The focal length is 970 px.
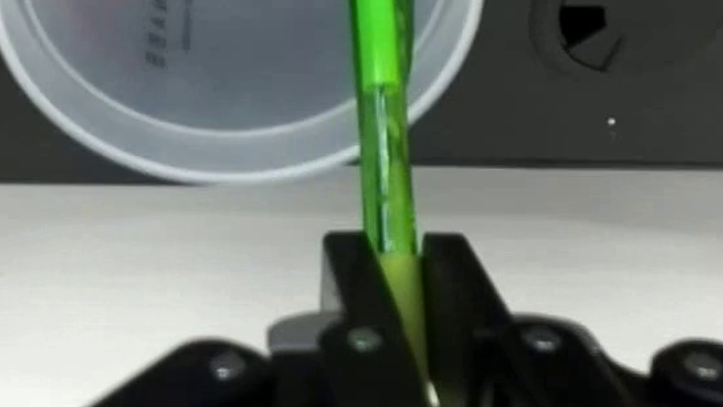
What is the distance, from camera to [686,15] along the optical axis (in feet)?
1.091

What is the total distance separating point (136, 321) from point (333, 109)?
285mm

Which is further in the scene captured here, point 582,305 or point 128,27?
point 582,305

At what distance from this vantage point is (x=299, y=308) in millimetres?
483

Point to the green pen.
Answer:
[376, 1]

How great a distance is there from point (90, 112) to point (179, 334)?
0.282 meters

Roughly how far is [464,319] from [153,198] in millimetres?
382

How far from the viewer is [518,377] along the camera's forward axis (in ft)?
0.407

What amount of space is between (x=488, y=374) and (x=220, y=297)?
35.9 cm

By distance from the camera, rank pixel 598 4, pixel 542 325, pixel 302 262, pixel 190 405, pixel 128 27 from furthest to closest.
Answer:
pixel 302 262, pixel 598 4, pixel 128 27, pixel 542 325, pixel 190 405

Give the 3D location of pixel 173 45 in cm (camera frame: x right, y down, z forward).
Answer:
(-4.5, -3.8, 22.8)

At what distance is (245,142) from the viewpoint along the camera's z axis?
21.5 centimetres

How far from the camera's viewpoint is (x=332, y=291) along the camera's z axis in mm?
153

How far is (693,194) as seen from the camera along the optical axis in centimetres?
54.6

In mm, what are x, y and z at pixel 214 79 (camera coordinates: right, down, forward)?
(-35, -29, 226)

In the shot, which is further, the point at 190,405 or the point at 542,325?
the point at 542,325

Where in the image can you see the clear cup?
[210, 16]

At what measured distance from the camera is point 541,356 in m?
0.128

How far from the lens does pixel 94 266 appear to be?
0.482 m
